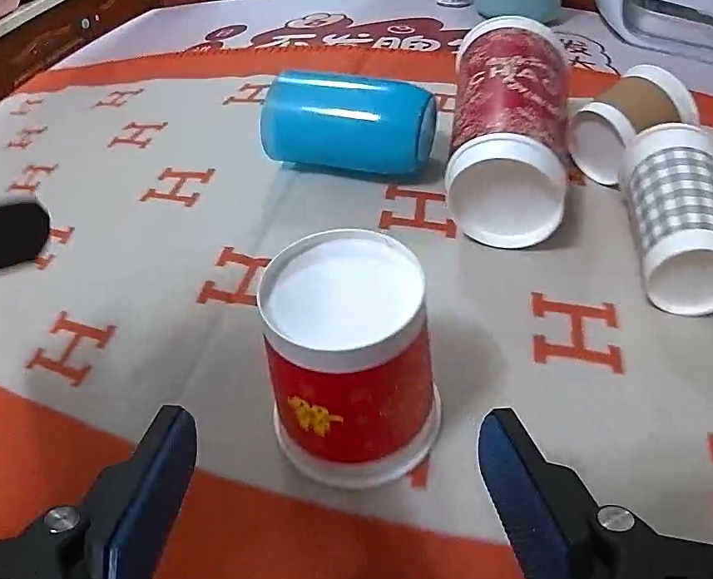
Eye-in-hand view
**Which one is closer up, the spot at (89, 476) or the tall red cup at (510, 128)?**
the spot at (89, 476)

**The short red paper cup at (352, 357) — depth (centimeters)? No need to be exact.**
Its depth is about 15 centimeters.

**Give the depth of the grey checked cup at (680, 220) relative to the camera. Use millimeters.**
That's 210 millimeters.

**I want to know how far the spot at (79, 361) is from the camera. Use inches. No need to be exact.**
About 10 inches from the camera.

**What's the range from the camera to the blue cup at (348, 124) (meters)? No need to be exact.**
0.30 meters.

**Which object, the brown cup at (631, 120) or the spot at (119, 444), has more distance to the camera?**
The brown cup at (631, 120).

